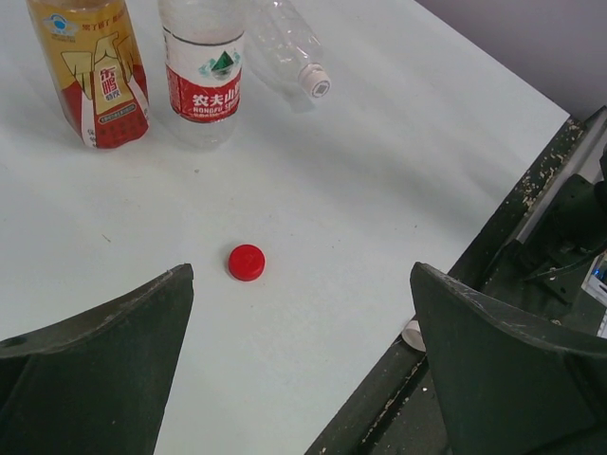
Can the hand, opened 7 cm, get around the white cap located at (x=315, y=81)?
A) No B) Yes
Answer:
B)
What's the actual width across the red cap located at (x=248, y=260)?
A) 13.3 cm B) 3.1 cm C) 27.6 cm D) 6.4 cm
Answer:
B)
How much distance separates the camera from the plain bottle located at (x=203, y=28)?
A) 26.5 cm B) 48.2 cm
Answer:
A)
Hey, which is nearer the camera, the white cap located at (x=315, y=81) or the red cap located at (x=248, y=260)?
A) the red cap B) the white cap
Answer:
A)
